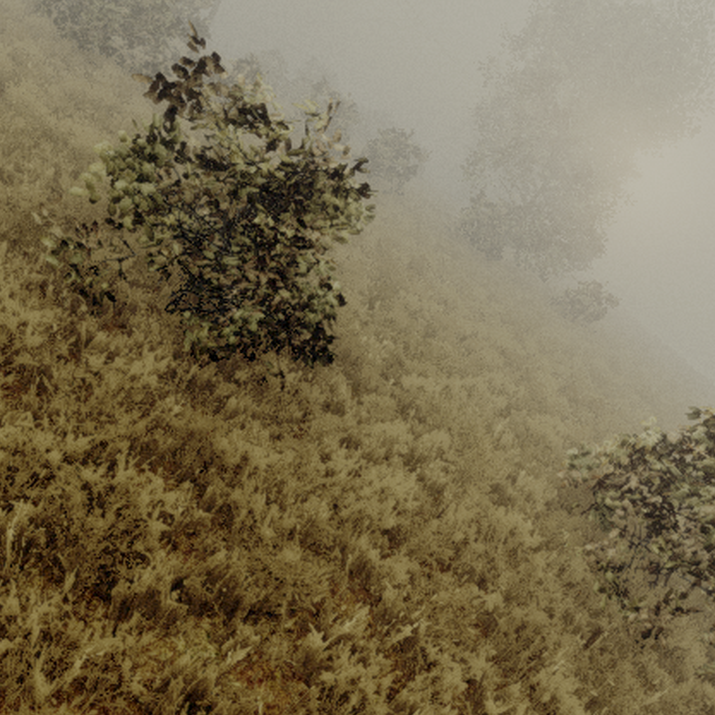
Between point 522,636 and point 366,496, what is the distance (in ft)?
6.03

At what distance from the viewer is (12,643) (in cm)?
263

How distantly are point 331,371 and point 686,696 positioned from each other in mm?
5172

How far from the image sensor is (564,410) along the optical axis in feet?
36.7

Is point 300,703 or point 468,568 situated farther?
point 468,568

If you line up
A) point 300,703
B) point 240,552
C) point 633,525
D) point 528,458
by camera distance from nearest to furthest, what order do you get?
point 300,703, point 240,552, point 633,525, point 528,458

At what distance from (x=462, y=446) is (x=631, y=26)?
2390 cm

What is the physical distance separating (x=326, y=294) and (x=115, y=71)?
11.9m

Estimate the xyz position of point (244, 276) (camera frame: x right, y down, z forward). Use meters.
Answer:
(-1.09, -0.80, 5.74)

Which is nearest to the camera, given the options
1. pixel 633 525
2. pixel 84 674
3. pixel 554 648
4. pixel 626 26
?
pixel 84 674

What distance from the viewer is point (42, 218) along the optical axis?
5.95 m

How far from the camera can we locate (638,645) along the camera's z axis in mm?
5243

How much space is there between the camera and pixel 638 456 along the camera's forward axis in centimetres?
691

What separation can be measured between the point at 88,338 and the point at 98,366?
81cm

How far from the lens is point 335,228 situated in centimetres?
558

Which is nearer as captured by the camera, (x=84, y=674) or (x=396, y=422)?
(x=84, y=674)

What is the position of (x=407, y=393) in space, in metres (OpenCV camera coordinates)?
(0.71, 0.50, 7.41)

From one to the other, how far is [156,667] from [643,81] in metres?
27.2

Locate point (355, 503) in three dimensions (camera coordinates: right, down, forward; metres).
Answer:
(0.01, 1.29, 4.83)

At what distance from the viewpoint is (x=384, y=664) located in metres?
3.84

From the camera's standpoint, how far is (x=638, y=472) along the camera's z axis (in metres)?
6.53
